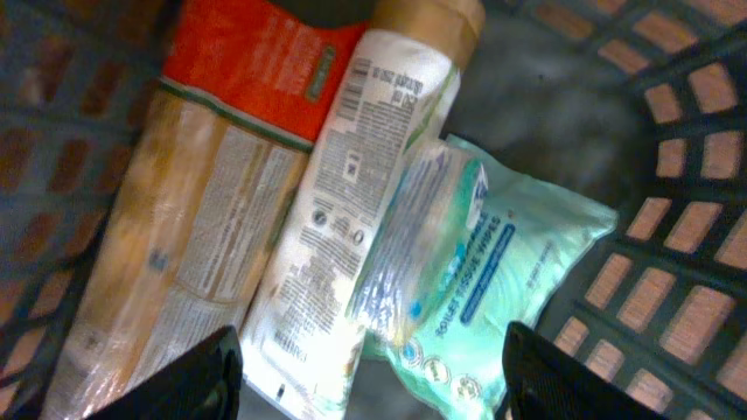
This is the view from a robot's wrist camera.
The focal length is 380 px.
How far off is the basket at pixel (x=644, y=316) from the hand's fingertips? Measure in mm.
123 millimeters
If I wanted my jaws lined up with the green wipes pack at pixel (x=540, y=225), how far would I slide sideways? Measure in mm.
right 75 millimeters
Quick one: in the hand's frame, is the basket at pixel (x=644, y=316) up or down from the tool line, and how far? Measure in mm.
down 32 millimeters
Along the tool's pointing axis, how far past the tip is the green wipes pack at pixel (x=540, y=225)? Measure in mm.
78 millimeters
